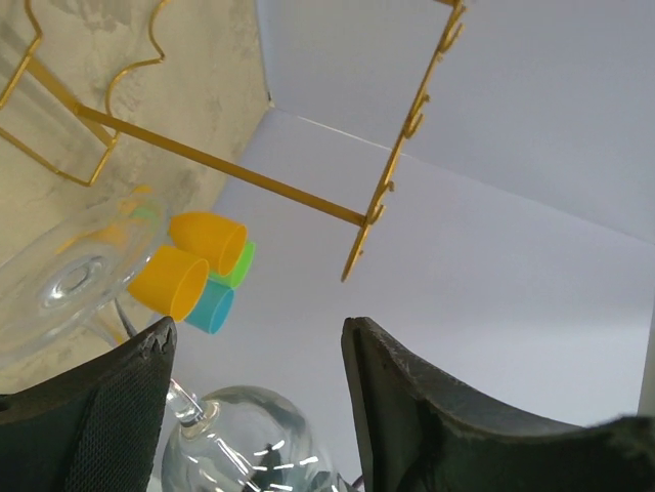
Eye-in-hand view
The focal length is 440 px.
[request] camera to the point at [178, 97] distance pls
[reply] Roughly 63.3 centimetres from the viewpoint.
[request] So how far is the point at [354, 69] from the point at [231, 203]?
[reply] Straight line: 38.9 centimetres.
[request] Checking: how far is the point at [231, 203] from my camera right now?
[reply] It's about 99.2 centimetres away.
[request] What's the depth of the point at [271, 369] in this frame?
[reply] 87.4 centimetres from the camera.
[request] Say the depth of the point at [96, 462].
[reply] Maybe 8.2 centimetres.
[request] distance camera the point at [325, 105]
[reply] Roughly 98.8 centimetres.
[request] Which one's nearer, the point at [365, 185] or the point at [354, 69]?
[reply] The point at [354, 69] is nearer the lens.
